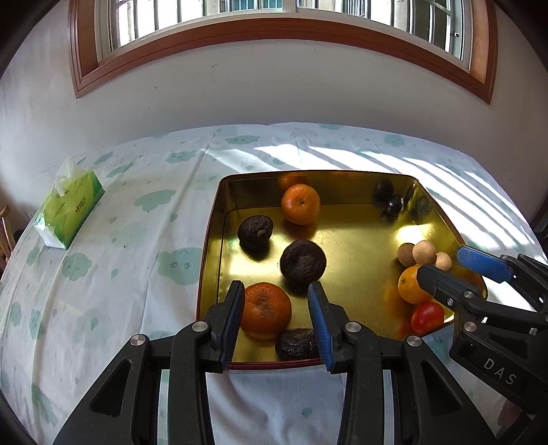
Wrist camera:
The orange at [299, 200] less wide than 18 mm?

no

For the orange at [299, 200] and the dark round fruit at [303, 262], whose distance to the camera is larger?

The orange is further.

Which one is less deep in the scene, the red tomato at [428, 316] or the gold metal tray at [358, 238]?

The red tomato is closer.

